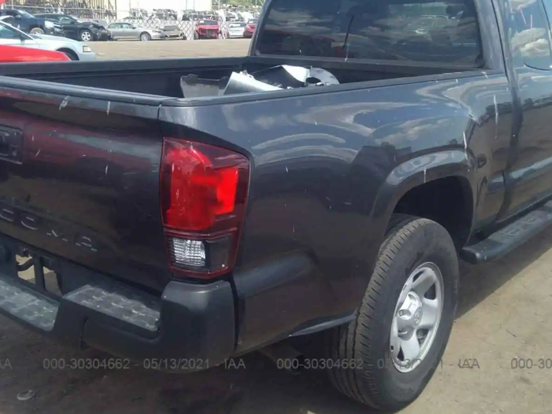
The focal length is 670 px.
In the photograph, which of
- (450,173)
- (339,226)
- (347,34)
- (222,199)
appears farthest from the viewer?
(347,34)

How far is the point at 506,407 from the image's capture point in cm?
319

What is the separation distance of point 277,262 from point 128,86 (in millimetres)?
2136

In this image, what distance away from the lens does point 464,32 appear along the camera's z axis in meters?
3.73

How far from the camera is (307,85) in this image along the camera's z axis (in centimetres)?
404

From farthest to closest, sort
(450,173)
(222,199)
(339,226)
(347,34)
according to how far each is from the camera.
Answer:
1. (347,34)
2. (450,173)
3. (339,226)
4. (222,199)

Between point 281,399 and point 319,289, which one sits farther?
point 281,399

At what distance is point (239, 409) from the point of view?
311 cm

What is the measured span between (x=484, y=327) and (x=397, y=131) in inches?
69.7

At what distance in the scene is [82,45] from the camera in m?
15.8

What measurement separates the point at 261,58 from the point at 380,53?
0.94 metres

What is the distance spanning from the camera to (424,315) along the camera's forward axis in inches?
125

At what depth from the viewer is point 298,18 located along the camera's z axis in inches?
175

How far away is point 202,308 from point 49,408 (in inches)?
54.3

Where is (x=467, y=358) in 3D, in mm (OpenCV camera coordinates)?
(1028, 814, 3621)

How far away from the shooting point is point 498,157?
3551mm

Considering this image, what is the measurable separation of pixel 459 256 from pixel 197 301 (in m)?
1.96

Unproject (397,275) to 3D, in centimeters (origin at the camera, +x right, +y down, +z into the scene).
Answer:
(50, 28, 281)

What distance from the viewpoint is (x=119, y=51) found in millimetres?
27362

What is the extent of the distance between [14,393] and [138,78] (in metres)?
1.94

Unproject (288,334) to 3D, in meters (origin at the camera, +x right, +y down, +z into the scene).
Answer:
(0.05, 0.47, 2.51)

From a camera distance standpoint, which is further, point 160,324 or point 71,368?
point 71,368

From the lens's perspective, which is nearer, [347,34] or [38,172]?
[38,172]
